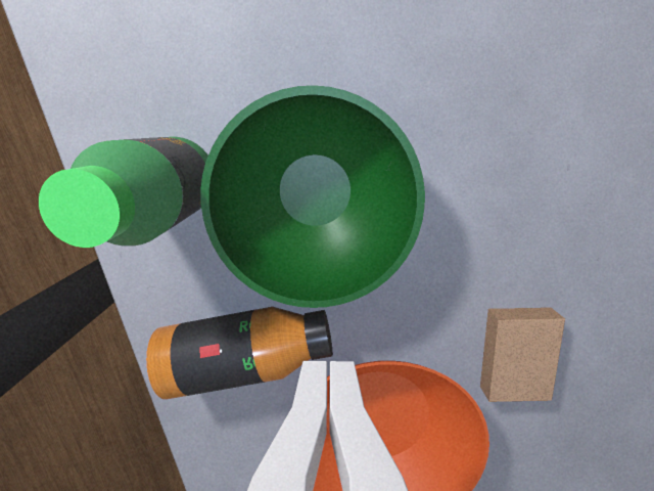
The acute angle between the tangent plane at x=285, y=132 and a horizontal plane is 44 degrees.
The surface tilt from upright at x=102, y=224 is 90 degrees.
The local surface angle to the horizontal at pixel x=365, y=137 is 51 degrees.
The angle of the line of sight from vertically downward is 16 degrees.
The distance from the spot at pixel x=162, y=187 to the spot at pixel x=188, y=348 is 4.3 inches.
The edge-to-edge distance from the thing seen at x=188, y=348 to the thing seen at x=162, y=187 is 2.6 inches.
